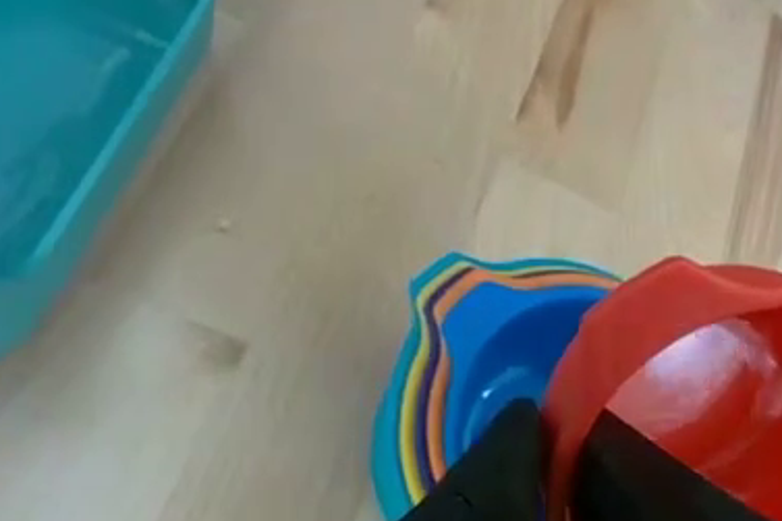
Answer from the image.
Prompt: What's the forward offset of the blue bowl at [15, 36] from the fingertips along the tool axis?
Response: Approx. 11.3 cm

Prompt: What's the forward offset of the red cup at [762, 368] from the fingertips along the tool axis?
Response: Approx. 1.2 cm

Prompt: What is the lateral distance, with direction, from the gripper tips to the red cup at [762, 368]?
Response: Right 3.9 cm

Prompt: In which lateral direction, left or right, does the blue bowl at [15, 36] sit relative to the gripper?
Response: Left

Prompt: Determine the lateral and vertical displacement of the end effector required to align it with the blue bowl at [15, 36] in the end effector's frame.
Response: Left 14.9 cm, up 6.3 cm

